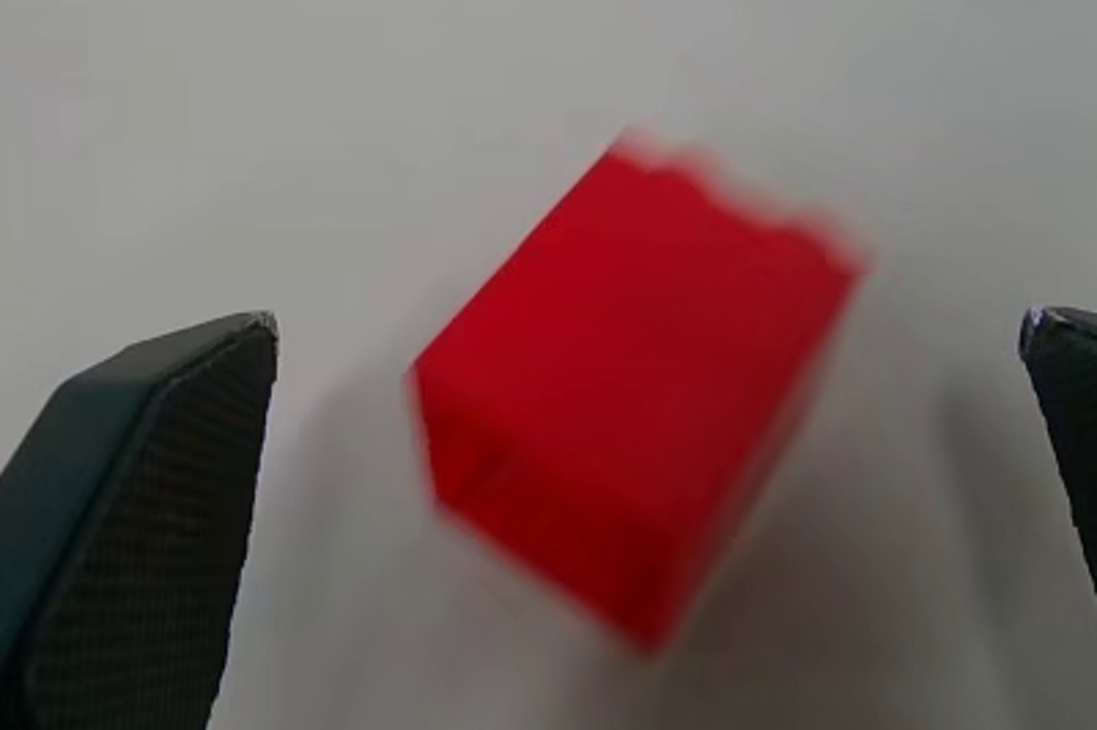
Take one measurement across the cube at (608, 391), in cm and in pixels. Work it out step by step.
True size ~ 4.3 cm
Opposite edges: (508, 557), (728, 193)
Size in the image = sqrt((728 - 508)**2 + (557 - 193)**2) = 425 px
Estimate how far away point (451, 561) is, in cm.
11.6
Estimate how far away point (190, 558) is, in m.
0.077
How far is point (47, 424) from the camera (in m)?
0.071
